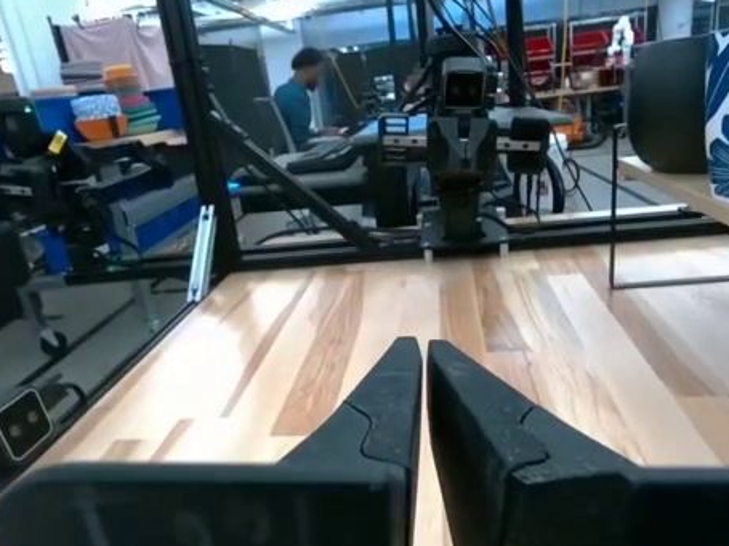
[request] How far does the surface at (x=196, y=132) lie from the point of view of this shot (m)?
[reply] 0.726 m
[request] Depth reading at the surface at (x=287, y=31) (m)?
[reply] 3.985 m
[request] Compared with the surface at (x=704, y=165), is the surface at (x=72, y=357) farther from the camera?
[reply] yep
[request] How far is the surface at (x=12, y=338) from where the picture was taken (m)?
[reply] 2.697 m
